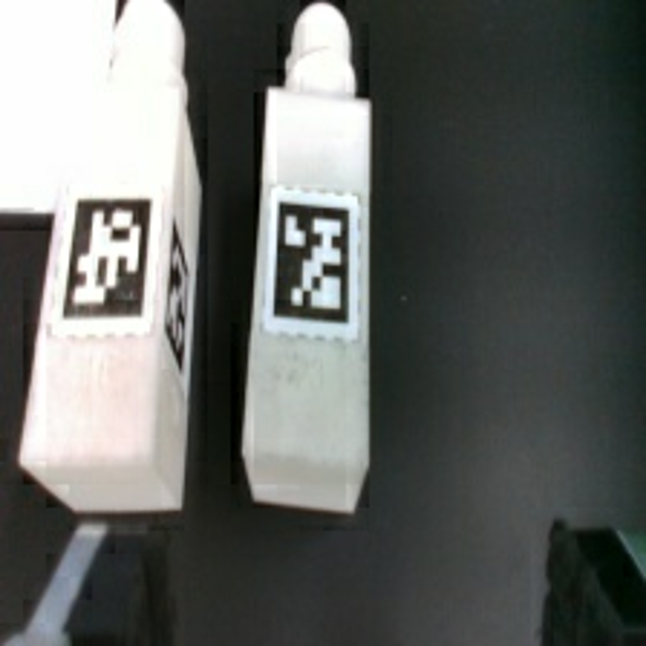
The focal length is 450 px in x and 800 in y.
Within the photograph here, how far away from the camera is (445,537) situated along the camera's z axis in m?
0.136

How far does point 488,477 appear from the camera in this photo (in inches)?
5.56

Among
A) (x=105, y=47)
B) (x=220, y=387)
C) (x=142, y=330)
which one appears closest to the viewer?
(x=142, y=330)

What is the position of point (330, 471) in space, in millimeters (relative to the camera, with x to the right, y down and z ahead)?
(1, 21, 108)

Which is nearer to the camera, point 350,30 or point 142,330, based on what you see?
point 142,330

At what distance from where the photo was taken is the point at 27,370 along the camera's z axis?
5.48 inches

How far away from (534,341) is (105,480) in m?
0.132

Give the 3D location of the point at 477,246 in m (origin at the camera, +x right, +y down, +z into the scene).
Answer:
(0.053, -0.014, 0.161)

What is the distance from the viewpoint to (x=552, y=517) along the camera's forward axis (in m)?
0.139

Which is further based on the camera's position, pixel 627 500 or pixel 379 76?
pixel 379 76

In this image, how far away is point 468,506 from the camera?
0.139m

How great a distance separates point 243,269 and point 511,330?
91 millimetres

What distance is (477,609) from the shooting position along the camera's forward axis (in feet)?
0.431

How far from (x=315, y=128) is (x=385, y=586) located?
0.077 meters

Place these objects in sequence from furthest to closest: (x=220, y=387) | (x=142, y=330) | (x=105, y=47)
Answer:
1. (x=105, y=47)
2. (x=220, y=387)
3. (x=142, y=330)

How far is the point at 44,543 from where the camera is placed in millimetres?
128

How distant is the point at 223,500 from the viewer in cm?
13.4

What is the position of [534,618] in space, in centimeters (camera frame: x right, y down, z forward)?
(6.0, 4.9, 13.2)

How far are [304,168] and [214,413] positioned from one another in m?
0.051

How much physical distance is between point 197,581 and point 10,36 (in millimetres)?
133

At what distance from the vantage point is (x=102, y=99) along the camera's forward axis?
129 millimetres

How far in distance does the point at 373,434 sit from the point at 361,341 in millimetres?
33
